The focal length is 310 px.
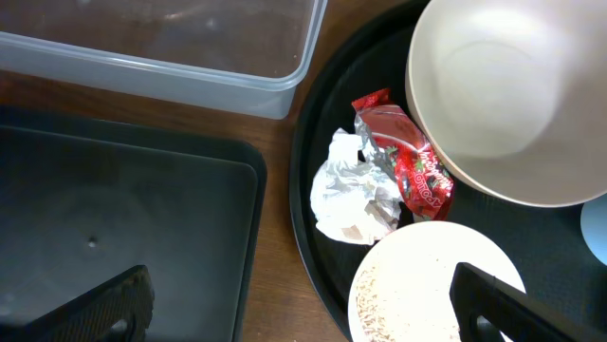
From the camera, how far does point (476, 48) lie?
29.6 cm

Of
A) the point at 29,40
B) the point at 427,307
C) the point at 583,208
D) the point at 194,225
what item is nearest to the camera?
the point at 29,40

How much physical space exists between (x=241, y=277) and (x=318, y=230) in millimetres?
73

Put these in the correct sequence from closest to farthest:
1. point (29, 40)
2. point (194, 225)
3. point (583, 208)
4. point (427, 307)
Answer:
point (29, 40), point (427, 307), point (194, 225), point (583, 208)

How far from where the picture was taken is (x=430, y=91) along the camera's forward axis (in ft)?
0.927

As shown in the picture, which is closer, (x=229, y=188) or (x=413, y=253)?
(x=413, y=253)

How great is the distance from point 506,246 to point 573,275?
0.206ft

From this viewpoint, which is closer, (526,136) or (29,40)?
(29,40)

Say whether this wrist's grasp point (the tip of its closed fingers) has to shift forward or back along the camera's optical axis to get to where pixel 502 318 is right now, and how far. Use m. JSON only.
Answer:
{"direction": "back", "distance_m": 0.023}

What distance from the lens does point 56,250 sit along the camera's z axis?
0.246 metres

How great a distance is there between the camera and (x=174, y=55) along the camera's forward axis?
281 millimetres

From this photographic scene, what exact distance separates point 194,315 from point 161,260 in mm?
51

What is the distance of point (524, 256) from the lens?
267 millimetres

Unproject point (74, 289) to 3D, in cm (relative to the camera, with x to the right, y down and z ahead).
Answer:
(-18.2, 9.3, 24.2)

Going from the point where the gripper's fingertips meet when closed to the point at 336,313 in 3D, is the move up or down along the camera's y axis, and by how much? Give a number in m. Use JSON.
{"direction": "down", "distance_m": 0.077}

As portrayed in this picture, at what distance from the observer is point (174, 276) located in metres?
0.248

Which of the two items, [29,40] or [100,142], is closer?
[29,40]

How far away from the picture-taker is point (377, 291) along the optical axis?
222 mm

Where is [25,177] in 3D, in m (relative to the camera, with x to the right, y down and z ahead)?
(-0.232, 0.005, 0.254)

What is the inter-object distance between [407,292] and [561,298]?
0.150 meters

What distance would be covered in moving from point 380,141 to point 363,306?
12.1 cm

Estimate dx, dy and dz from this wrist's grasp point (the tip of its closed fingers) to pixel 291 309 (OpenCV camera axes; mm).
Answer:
(-9, 78, 154)

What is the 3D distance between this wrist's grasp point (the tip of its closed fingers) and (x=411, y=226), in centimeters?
14.2

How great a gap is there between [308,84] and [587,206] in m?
0.276

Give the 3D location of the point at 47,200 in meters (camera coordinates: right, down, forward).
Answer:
(-0.211, 0.024, 0.252)

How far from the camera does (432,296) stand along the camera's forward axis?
23.1 centimetres

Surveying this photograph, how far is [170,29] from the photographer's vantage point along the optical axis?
11.22 inches
